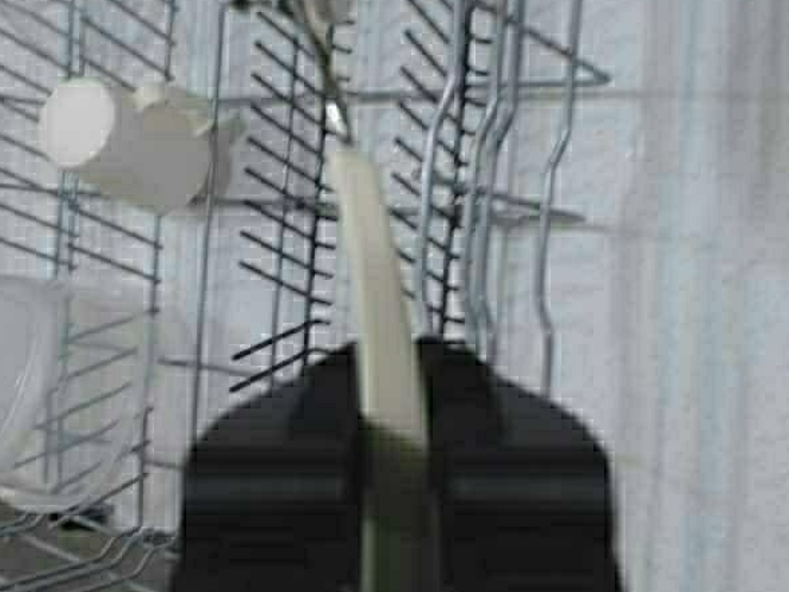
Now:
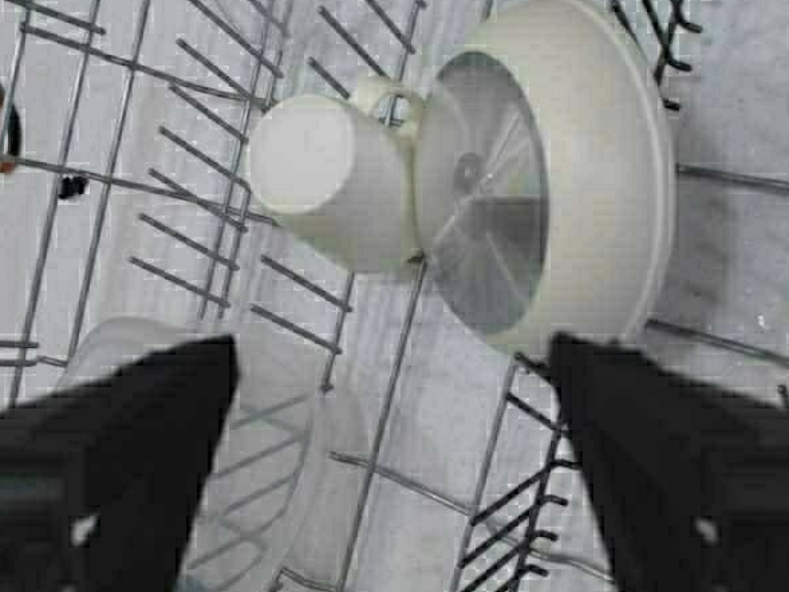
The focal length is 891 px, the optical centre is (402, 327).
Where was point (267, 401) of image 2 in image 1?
[100, 321]
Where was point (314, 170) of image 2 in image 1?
[89, 132]
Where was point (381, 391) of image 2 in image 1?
[195, 307]
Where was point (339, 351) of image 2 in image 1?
[159, 281]
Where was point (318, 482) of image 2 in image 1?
[149, 377]
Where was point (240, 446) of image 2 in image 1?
[80, 354]
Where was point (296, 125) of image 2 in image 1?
[73, 102]
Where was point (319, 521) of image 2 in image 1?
[168, 419]
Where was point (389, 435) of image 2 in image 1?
[208, 340]
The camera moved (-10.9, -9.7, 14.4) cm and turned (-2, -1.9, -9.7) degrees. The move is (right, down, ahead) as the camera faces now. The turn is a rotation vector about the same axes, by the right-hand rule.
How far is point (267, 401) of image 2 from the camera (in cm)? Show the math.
In image 1: (100, 321)
Lens distortion: small
Corrected for the turn = (100, 321) rotated by (2, 1.9, 9.7) degrees = (140, 242)
Shift in y = 242 − 401 = -159 px
Pixels from centre = 242 − 327 = -85 px
Depth = (focal length × move down − pixels from centre × move ahead) / shift = (891 × (-9.7) − (-85) × 14.4) / (-159) = (-8642.7 − (-1224)) / (-159) = -7418.7 / (-159) = 46.7 cm
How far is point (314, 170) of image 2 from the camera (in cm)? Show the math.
In image 1: (89, 132)
Lens distortion: small
Corrected for the turn = (89, 132) rotated by (2, 1.9, 9.7) degrees = (159, 54)
Shift in x = 159 − 314 = -155 px
Pixels from centre = 159 − 402 = -243 px
Depth = (focal length × move right − pixels from centre × move ahead) / shift = (891 × (-10.9) − (-243) × 14.4) / (-155) = (-9711.9 − (-3499.2)) / (-155) = -6212.7 / (-155) = 40.1 cm
